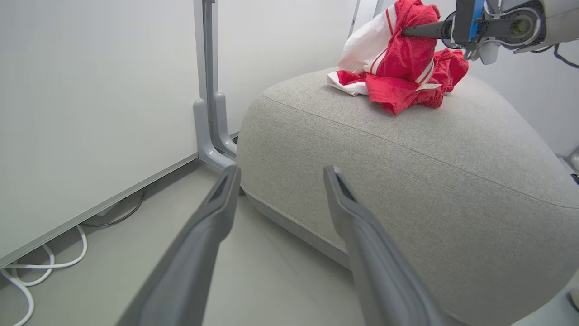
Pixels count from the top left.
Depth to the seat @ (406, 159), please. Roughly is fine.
12 inches

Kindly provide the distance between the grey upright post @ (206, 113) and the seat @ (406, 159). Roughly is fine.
21 inches

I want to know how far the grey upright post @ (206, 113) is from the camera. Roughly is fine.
25 inches

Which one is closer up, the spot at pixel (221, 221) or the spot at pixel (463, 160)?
The spot at pixel (221, 221)

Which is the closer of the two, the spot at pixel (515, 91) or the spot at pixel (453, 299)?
The spot at pixel (453, 299)

